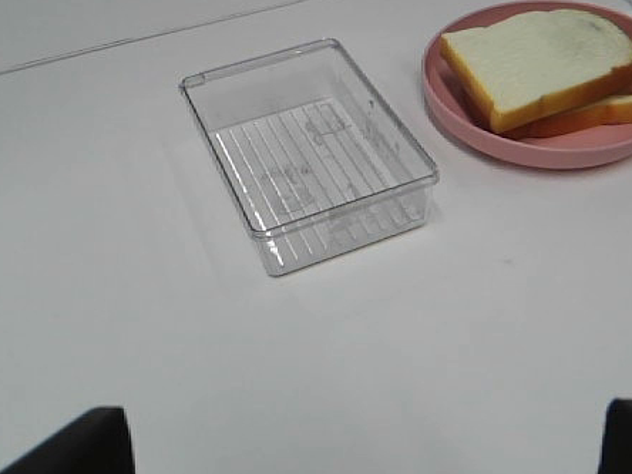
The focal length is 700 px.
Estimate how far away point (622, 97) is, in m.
0.55
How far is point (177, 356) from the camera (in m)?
0.44
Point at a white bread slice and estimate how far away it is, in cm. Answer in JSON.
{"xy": [533, 64], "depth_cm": 54.3}
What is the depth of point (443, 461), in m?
0.38
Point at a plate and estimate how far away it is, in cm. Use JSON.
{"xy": [597, 145], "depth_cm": 54.7}
